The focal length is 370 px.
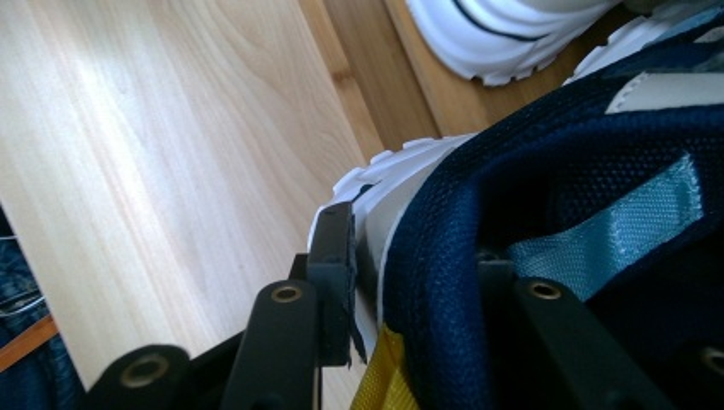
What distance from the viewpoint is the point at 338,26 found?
355 millimetres

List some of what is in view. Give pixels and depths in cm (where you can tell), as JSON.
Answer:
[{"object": "darker shelf", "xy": [410, 77]}, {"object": "shoe", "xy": [545, 187]}, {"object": "bench", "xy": [154, 171], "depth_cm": 33.1}]

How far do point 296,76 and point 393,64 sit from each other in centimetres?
9.5

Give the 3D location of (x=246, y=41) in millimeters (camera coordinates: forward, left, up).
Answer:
(346, 107, 153)

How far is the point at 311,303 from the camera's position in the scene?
0.230 feet

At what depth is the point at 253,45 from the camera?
0.347 metres

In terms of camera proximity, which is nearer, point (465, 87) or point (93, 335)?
point (465, 87)

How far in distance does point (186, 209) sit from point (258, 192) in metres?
0.065

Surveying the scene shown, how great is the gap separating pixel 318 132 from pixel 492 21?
0.747 feet

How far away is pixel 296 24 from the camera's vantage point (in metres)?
0.354

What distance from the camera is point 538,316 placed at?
0.064 metres

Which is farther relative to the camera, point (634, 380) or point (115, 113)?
point (115, 113)

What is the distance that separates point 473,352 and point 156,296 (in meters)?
0.336

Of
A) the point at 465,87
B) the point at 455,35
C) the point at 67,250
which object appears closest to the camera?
the point at 455,35

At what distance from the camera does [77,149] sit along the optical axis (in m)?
0.322

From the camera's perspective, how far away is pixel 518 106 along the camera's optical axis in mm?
178

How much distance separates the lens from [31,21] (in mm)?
320

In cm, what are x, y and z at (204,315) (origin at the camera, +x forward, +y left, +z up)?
(33.3, 14.2, -10.0)
